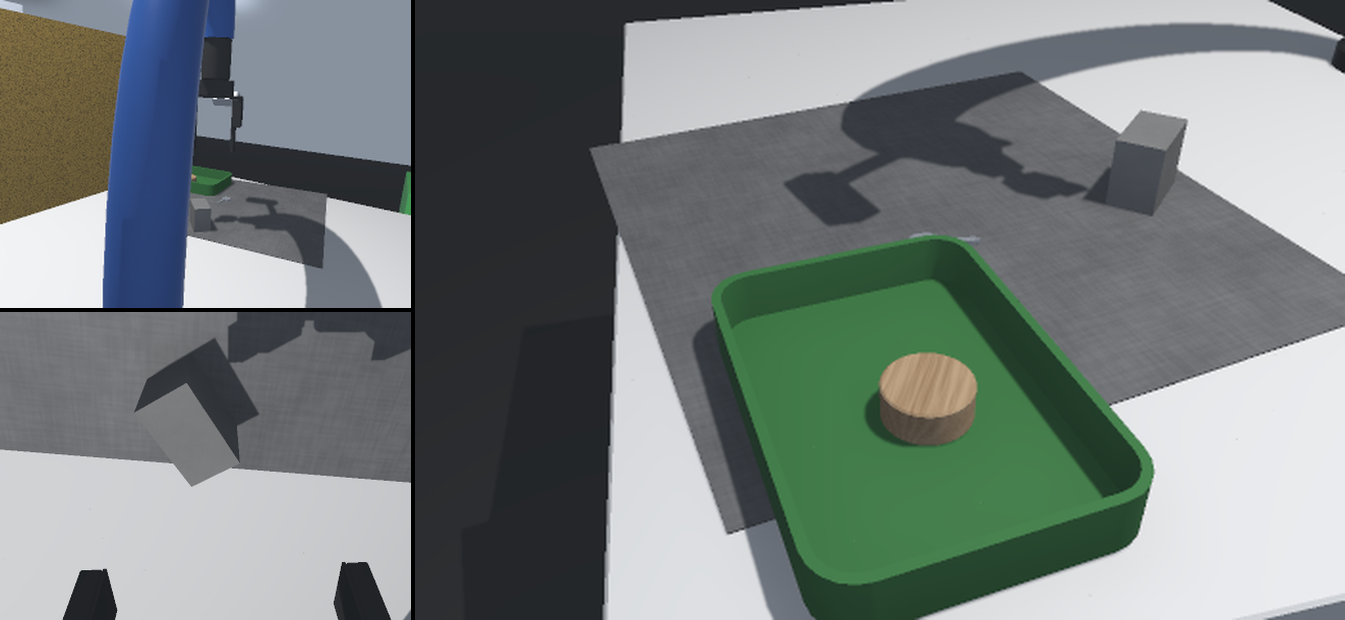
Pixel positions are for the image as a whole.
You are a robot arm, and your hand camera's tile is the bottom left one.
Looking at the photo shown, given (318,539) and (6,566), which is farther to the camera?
(6,566)

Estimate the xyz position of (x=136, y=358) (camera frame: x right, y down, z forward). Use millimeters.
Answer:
(-44, -69, 268)

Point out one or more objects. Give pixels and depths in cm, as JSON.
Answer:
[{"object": "block", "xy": [189, 421], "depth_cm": 23.3}]

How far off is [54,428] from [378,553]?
0.289 metres

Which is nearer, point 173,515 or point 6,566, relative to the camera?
point 173,515

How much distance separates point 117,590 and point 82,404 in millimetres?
192

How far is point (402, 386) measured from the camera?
272mm

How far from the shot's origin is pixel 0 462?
316mm

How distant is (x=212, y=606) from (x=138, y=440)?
19.5 centimetres

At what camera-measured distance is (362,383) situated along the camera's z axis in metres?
0.272

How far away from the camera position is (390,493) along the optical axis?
322 millimetres

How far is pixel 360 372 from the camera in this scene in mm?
267

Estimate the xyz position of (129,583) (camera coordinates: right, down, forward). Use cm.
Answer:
(-7.1, 11.1, 38.6)

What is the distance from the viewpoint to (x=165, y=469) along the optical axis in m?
0.316

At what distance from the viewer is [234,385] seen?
0.275 meters

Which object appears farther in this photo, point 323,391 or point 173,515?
point 173,515

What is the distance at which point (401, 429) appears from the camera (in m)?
0.289

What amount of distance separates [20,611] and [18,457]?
183 mm
